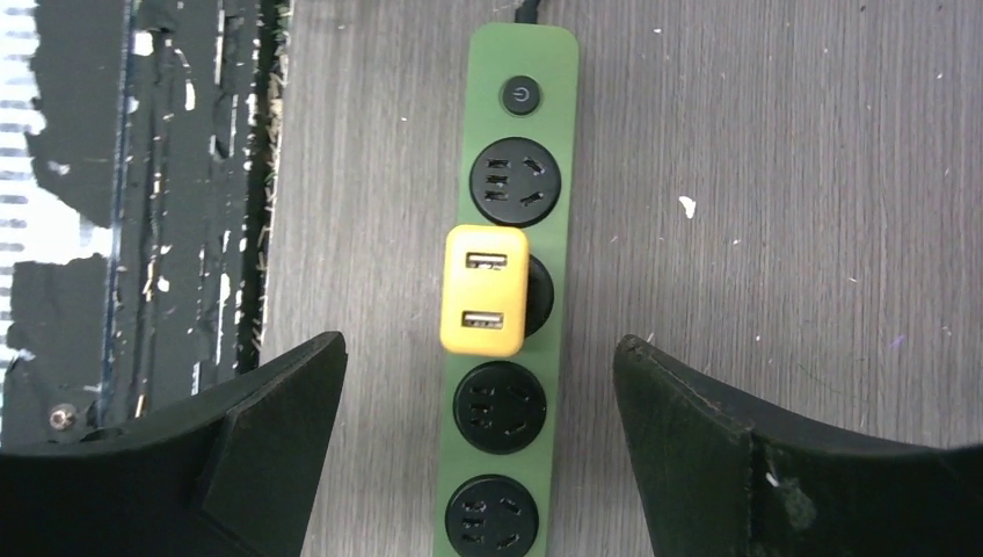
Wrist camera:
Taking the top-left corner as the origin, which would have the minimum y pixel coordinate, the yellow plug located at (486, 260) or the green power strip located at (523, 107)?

the green power strip

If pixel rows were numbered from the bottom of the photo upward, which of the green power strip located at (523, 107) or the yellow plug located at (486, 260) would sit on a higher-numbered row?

the green power strip

